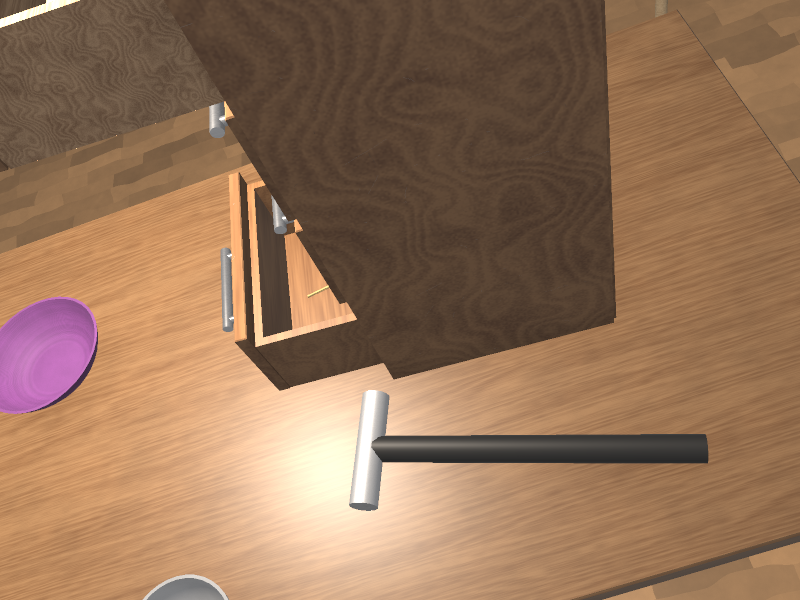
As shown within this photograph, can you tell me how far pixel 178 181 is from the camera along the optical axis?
225.1 cm

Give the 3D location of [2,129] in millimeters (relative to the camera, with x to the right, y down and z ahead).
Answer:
(-242, -104, 470)

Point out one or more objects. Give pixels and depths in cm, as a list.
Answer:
- bowl (45, 353): 91.0 cm

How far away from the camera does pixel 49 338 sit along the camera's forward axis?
0.92m

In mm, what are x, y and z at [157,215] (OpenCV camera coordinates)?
(-311, -108, 988)

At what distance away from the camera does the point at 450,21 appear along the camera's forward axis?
434 mm

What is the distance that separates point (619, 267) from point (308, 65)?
446mm

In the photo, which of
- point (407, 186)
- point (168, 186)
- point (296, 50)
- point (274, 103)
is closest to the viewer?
point (296, 50)

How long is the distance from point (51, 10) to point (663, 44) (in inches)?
28.73

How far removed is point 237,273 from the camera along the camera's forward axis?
0.74 m

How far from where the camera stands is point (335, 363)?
76.7 centimetres

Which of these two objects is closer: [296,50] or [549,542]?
[296,50]

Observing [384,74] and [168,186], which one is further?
[168,186]

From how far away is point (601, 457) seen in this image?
0.67 meters

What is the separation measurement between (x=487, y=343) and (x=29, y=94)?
0.45 m

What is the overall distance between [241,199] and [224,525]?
327 mm

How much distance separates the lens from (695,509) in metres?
0.64

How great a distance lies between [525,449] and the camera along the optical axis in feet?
2.24
